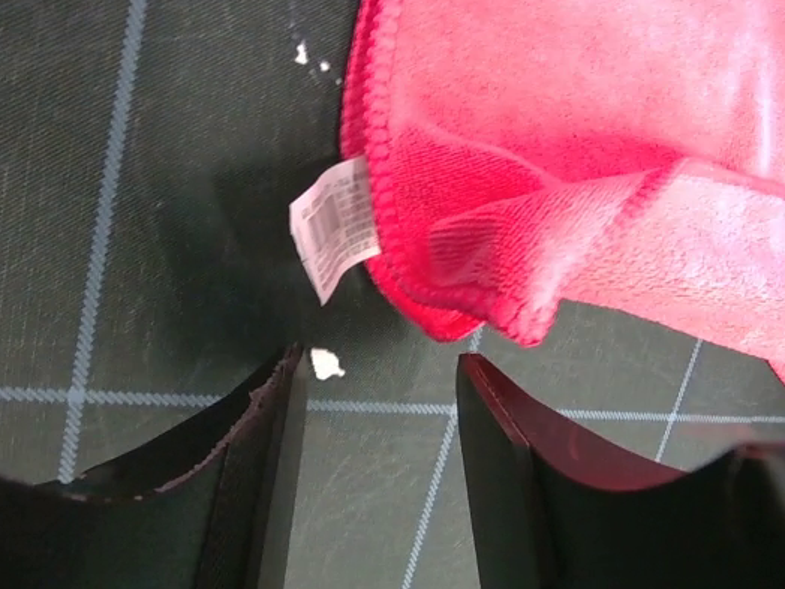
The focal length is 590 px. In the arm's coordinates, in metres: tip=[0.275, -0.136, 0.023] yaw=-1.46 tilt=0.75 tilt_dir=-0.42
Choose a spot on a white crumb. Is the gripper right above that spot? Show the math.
White crumb: at (327, 364)
Spot straight below the gripper: (360, 350)
Gap right in the picture ≈ -0.009 m
Gap up in the picture ≈ -0.003 m
Picture right, in the arm's axes = (cos(yaw), sin(yaw)) = (cos(-1.46), sin(-1.46)) = (0.111, -0.994)
Picture up, in the arm's axes = (-sin(yaw), cos(yaw)) = (0.994, 0.111)
Move = gap right × picture right + gap up × picture up = -0.009 × (0.111, -0.994) + (-0.003) × (0.994, 0.111) = (-0.004, 0.009) m
Goal = tip + move = (0.275, -0.136) + (-0.004, 0.009) = (0.271, -0.127) m
Distance to move = √((-0.004)² + 0.009²) = 0.010 m
Lined up (within 0.02 m)? 0.010 < 0.02, so yes
